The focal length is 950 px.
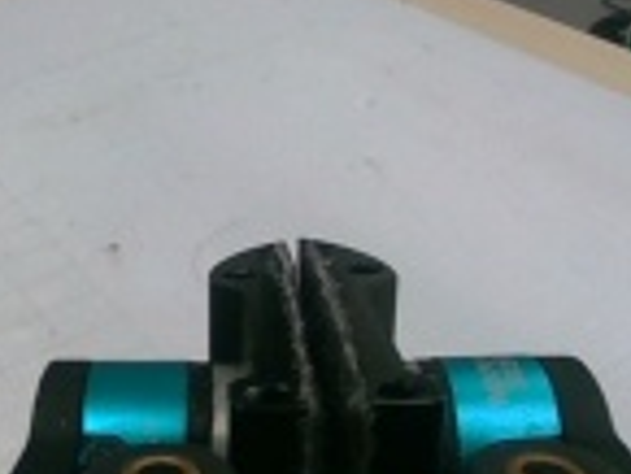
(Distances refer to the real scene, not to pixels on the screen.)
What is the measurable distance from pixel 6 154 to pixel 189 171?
0.092m

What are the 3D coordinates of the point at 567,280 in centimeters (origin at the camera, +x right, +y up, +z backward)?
(8.8, -1.6, -34.8)

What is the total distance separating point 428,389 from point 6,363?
26.7cm

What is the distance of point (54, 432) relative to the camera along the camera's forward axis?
81mm

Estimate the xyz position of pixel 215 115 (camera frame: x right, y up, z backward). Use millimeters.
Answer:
(-50, 59, -459)

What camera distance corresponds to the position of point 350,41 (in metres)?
0.523

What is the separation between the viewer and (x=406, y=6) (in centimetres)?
56.1

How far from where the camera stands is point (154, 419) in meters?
0.081

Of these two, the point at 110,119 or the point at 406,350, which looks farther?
the point at 110,119

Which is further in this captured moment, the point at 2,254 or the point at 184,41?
the point at 184,41

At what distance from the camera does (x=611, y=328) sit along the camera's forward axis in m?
0.326

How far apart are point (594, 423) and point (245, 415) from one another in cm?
3.0

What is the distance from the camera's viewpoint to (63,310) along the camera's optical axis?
0.338 metres

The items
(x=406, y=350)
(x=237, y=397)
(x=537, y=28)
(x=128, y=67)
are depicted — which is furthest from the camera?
(x=537, y=28)

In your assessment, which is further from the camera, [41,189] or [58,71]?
[58,71]

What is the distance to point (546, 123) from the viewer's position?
0.443 metres

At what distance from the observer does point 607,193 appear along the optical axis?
395 millimetres

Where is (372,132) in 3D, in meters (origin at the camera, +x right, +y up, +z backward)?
(0.024, 0.047, -0.441)

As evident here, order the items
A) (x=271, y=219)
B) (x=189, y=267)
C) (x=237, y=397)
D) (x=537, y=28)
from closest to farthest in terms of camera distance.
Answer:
(x=237, y=397) → (x=189, y=267) → (x=271, y=219) → (x=537, y=28)

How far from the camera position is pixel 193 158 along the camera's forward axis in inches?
16.78

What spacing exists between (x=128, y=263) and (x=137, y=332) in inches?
1.64

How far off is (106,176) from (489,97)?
184mm

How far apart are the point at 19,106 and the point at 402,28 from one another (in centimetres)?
21.2
